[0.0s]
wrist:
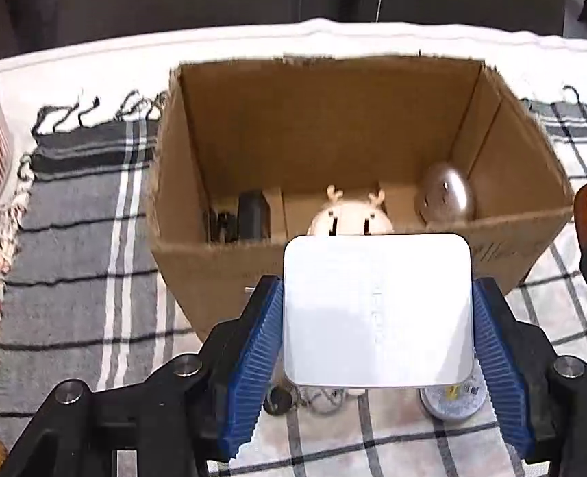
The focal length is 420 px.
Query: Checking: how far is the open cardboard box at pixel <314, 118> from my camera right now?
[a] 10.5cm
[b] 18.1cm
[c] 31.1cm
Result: [c] 31.1cm
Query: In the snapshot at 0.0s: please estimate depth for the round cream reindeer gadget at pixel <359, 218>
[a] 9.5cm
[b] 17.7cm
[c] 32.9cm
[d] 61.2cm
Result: [c] 32.9cm
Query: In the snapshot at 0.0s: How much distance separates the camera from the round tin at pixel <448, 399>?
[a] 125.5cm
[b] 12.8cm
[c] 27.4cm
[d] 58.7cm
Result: [c] 27.4cm
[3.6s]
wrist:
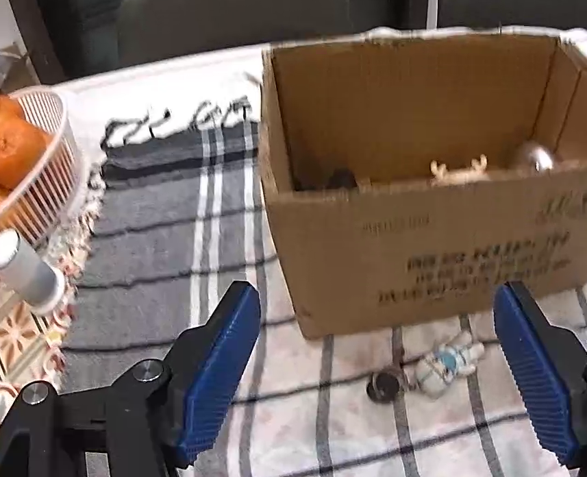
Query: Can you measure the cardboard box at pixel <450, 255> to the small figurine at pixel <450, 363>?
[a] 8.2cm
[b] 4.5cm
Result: [a] 8.2cm
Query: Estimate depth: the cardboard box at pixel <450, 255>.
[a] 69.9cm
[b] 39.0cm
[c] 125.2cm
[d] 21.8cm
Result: [d] 21.8cm
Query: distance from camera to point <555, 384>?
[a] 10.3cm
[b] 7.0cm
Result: [b] 7.0cm
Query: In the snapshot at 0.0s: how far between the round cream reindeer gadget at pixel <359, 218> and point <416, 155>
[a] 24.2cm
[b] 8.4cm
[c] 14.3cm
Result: [b] 8.4cm
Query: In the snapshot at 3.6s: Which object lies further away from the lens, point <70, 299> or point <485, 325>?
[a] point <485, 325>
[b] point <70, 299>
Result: [b] point <70, 299>
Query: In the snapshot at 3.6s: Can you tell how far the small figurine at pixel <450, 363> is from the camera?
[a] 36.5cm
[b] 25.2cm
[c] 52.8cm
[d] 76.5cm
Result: [b] 25.2cm
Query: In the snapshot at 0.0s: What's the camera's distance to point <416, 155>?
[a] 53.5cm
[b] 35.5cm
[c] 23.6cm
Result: [b] 35.5cm
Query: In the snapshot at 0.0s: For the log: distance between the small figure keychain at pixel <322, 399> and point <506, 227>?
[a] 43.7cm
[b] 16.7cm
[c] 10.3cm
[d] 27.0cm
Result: [b] 16.7cm
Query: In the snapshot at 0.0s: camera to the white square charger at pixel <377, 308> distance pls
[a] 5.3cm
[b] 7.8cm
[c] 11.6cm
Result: [c] 11.6cm
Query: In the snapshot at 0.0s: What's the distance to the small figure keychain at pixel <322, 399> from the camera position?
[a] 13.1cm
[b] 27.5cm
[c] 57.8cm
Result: [b] 27.5cm
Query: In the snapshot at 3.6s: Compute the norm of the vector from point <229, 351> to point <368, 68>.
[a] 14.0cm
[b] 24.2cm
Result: [b] 24.2cm
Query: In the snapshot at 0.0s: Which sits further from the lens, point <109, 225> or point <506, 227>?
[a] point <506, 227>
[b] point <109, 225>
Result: [b] point <109, 225>
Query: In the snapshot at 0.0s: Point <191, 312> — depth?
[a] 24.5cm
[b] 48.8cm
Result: [a] 24.5cm
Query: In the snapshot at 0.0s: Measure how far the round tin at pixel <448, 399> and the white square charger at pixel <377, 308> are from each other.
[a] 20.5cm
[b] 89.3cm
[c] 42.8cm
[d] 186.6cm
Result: [a] 20.5cm
